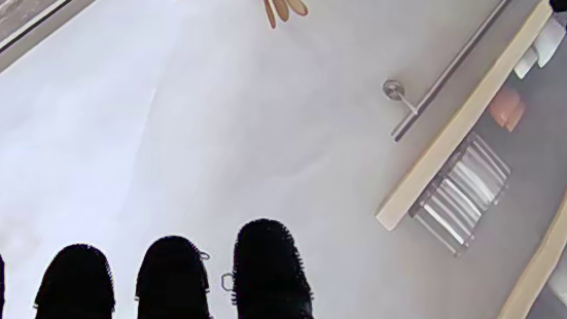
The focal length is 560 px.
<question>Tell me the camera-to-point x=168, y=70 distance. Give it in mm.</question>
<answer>651 millimeters</answer>
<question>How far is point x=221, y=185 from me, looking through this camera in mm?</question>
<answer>644 millimeters</answer>
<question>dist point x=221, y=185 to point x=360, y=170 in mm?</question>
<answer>187 millimeters</answer>
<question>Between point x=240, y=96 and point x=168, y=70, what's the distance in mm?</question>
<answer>93 millimeters</answer>
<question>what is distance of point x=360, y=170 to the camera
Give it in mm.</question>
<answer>731 millimeters</answer>
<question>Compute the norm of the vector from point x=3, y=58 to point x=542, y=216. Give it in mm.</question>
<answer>723 millimeters</answer>
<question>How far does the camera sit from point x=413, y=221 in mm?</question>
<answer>743 millimeters</answer>
